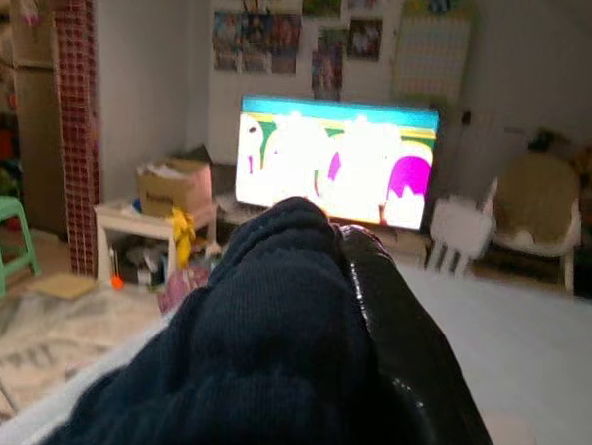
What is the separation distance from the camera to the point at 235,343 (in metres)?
0.061

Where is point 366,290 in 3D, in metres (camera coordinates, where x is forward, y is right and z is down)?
(0.072, 0.013, 0.012)

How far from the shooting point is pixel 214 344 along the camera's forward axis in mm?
62

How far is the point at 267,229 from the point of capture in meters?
0.085

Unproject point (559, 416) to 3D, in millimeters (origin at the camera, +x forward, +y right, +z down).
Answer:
(390, 250, 184)

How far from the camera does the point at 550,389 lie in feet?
1.407

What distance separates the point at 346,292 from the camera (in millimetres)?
67

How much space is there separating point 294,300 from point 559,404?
0.465 meters

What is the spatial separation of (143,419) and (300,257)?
3.6cm

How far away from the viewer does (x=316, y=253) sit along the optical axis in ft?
0.253

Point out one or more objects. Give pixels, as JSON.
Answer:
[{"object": "garment", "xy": [249, 378]}]

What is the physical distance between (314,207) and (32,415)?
13.79 inches

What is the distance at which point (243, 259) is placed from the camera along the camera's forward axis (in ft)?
0.257

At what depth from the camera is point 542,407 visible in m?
0.399

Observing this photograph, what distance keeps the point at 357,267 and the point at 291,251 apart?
14mm
